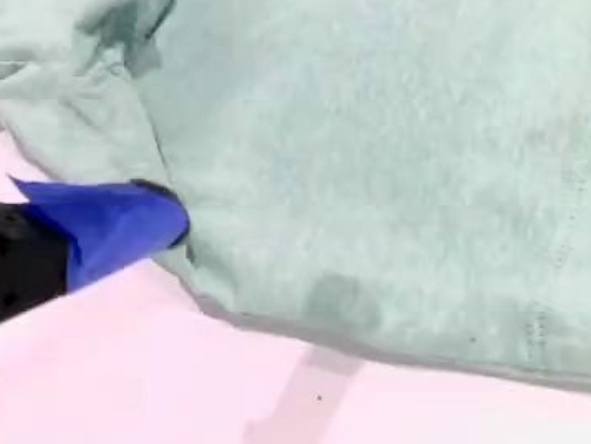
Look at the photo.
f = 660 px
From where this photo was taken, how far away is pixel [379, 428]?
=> The depth is 0.135 m.
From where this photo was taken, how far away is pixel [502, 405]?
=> The depth is 0.128 m.
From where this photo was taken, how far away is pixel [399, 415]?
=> The depth is 0.135 m.
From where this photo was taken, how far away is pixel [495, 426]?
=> The depth is 0.127 m.
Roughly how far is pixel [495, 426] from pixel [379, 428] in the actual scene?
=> It comes to 0.023 m.
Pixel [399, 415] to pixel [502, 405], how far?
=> About 0.020 m apart.
